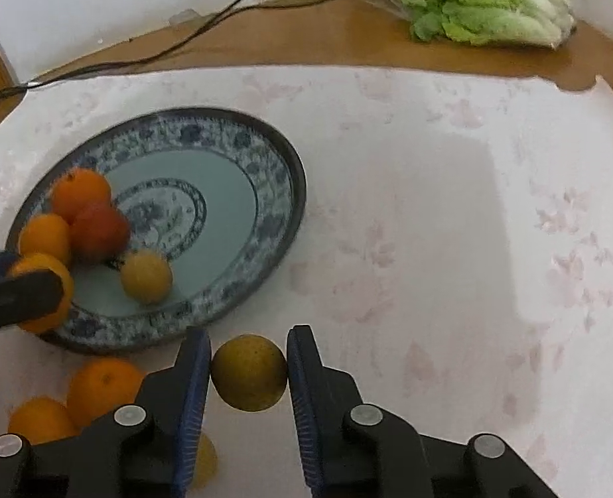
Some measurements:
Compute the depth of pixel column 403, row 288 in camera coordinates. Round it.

18 centimetres.

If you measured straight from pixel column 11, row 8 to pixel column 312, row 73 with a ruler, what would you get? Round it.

38 centimetres.

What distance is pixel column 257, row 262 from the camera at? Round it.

18 centimetres.

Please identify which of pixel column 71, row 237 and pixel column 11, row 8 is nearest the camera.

Pixel column 71, row 237.

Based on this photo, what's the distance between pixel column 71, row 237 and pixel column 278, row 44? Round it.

28 centimetres.

